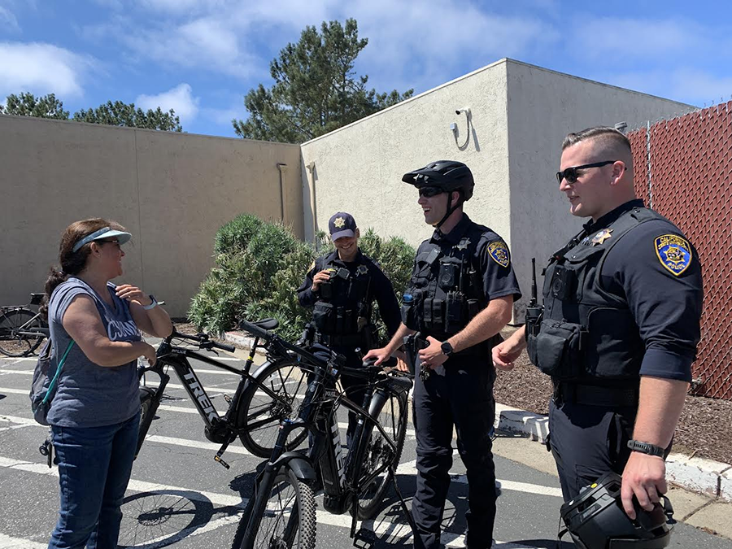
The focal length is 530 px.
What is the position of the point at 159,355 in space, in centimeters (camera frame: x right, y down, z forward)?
(-151, 59, 385)

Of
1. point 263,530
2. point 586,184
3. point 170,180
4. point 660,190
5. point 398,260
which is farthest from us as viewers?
point 170,180

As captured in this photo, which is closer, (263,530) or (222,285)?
(263,530)

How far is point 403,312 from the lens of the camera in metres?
2.95

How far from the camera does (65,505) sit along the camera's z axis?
228 cm

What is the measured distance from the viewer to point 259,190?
15.4 metres

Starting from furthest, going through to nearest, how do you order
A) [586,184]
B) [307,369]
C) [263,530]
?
[307,369], [263,530], [586,184]

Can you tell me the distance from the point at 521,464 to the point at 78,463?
319 centimetres

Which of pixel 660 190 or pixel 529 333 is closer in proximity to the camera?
pixel 529 333

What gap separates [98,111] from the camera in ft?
116

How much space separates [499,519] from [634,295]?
219 cm

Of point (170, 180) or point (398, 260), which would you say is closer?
point (398, 260)

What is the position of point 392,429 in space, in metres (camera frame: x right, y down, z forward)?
(0.18, 1.04, 3.54)

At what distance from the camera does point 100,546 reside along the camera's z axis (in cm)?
259

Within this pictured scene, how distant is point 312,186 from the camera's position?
15.5 meters

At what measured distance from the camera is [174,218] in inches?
554

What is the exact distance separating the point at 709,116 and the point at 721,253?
133 cm

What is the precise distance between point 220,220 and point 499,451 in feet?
39.1

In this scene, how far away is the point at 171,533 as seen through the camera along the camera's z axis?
10.5 ft

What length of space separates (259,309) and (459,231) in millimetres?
6606

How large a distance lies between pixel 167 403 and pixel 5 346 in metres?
6.01

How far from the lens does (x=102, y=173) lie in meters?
13.1

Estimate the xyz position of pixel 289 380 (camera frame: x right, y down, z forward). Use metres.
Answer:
(-0.66, 0.91, 4.53)
